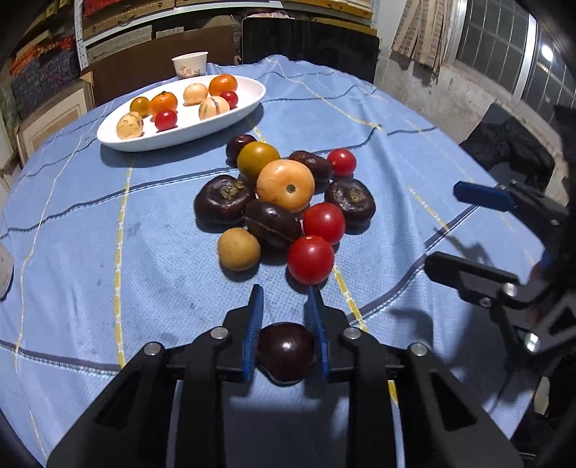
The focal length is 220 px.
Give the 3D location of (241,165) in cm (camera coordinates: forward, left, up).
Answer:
(17.3, 3.6, 5.9)

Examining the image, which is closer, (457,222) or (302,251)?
(302,251)

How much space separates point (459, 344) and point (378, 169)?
19.1cm

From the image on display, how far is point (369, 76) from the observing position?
1293 mm

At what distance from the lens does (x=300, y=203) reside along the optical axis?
0.164 metres

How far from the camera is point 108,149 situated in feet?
0.739

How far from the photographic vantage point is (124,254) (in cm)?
14.2

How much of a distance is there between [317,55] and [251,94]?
89.98 inches

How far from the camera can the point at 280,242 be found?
0.435ft

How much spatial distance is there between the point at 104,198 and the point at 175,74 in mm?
1168

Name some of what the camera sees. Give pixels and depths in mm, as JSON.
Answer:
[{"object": "white oval plate", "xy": [180, 135], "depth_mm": 193}, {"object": "small dark purple fruit", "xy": [285, 352], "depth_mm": 96}]

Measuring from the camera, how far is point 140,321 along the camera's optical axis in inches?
4.55

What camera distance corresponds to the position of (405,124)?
316mm

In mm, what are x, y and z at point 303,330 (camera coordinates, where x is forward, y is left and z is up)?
(106, -10, -47)

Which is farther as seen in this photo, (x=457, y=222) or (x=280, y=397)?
(x=457, y=222)

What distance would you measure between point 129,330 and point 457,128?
164.2cm

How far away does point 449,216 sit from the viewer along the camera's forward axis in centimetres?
19.6
